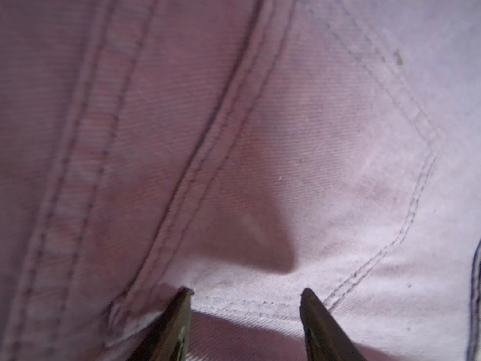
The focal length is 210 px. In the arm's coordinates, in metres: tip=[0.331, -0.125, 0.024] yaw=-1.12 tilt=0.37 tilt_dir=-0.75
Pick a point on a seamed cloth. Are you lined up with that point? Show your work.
Seamed cloth: at (303, 159)
Spot straight below the gripper: (241, 288)
Error right in the picture ≈ 0.031 m
Error up in the picture ≈ 0.057 m
Picture right, in the arm's axes = (cos(yaw), sin(yaw)) = (cos(-1.12), sin(-1.12)) = (0.436, -0.900)
Picture up, in the arm's axes = (-sin(yaw), cos(yaw)) = (0.900, 0.436)
Move = error right × picture right + error up × picture up = 0.031 × (0.436, -0.900) + 0.057 × (0.900, 0.436) = (0.065, -0.003) m
Goal = tip + move = (0.331, -0.125) + (0.065, -0.003) = (0.396, -0.128) m
Distance to move = √(0.065² + (-0.003)²) = 0.065 m
Lined up (within 0.02 m)? 0.065 ≥ 0.02, so no
